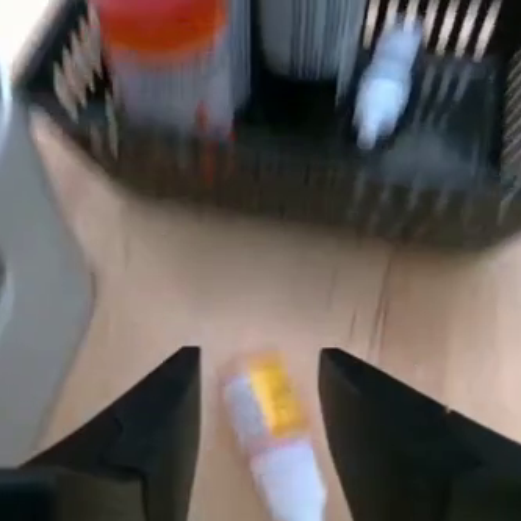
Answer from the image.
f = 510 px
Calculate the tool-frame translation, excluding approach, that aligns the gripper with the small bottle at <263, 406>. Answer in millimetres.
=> Move 4 mm to the right and 29 mm down.
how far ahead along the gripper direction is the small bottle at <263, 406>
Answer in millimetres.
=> That'd be 32 mm.
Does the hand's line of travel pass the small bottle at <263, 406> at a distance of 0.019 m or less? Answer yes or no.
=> no
